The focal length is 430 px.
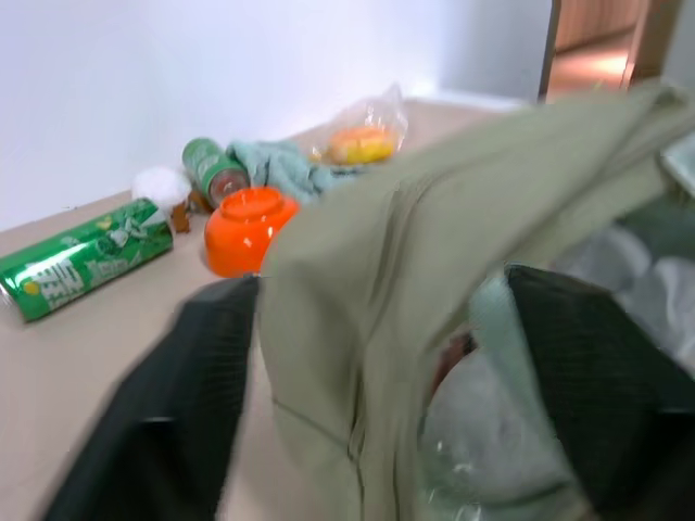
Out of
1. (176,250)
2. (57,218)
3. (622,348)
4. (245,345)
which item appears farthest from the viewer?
(57,218)

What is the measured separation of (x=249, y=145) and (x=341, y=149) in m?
0.12

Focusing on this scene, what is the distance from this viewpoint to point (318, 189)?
48.4cm

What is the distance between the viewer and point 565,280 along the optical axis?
0.292ft

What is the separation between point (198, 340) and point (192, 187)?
0.47 m

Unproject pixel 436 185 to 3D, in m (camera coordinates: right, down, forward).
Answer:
(0.030, -0.026, 0.149)

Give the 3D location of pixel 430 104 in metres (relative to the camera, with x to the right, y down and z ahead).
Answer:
(0.159, -0.303, 0.831)

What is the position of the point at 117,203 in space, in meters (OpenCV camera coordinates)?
(-0.302, -0.074, 0.556)

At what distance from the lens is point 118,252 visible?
1.266 feet

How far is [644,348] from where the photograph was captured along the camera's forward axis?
6.6 centimetres

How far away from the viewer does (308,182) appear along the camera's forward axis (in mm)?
477

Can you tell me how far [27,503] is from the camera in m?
0.22

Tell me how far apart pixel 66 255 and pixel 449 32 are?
0.84m

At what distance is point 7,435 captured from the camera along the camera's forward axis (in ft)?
0.86

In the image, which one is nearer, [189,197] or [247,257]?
[247,257]

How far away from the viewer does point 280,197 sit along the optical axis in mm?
412

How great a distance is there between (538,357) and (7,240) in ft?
1.98

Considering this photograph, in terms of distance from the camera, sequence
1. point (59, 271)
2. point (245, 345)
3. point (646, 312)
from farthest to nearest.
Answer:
1. point (59, 271)
2. point (646, 312)
3. point (245, 345)

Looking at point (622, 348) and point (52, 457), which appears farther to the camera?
point (52, 457)

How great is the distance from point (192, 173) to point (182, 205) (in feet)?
0.19

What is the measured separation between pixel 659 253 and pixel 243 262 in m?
0.30

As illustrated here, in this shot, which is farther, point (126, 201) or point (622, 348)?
point (126, 201)

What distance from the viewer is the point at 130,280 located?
400mm
